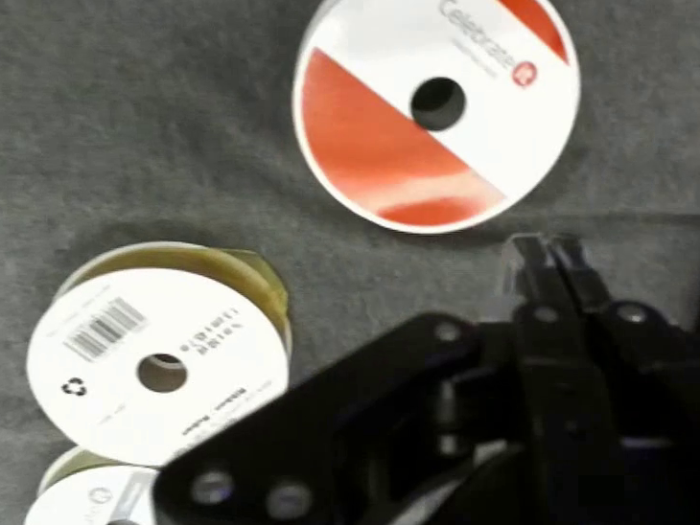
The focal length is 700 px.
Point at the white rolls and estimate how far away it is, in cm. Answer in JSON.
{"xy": [118, 384], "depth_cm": 28.3}
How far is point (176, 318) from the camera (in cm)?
27.2
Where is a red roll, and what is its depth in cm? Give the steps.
Position in the image: (437, 61)
Opposite edges: (296, 62), (575, 121)
Size in the image = sqrt((575 - 296)^2 + (121 - 62)^2) = 285 px
Actual size ≈ 10.0 cm
Distance = focal length * actual size / size in the image = 700 * 10.0 / 285 = 24.6 cm
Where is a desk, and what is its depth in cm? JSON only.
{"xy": [3, 54], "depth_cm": 24.4}
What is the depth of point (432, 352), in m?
0.113
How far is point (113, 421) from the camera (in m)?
0.291
